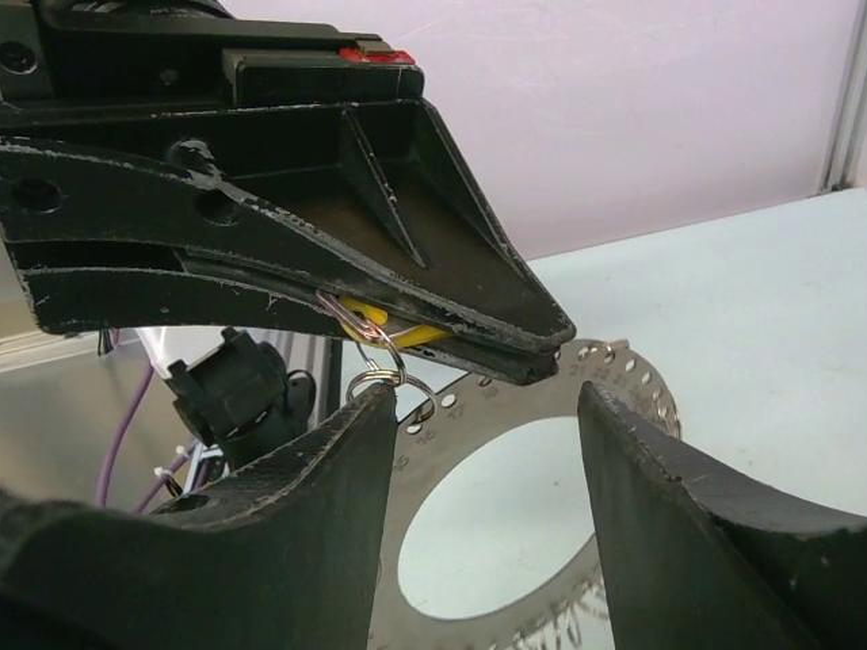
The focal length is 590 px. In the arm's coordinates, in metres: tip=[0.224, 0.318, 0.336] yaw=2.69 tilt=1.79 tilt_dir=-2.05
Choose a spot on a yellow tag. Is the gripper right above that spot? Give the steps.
Yellow tag: pixel (419, 335)
Spot straight below the gripper: (487, 394)
Gap right in the image ≈ -0.012 m
Gap up in the image ≈ -0.003 m
Image right, in the arm's axes = (cos(yaw), sin(yaw)) = (cos(2.69), sin(2.69)) = (-0.900, 0.436)
Image up, in the arm's axes = (-sin(yaw), cos(yaw)) = (-0.436, -0.900)
Move = gap right * image right + gap up * image up = -0.012 * (-0.900, 0.436) + (-0.003) * (-0.436, -0.900) = (0.012, -0.003) m
New position = tip + move = (0.224, 0.318) + (0.012, -0.003) = (0.236, 0.315) m
Distance to move = sqrt(0.012^2 + (-0.003)^2) = 0.012 m
Lined up (within 0.02 m)? 0.012 < 0.02, so yes
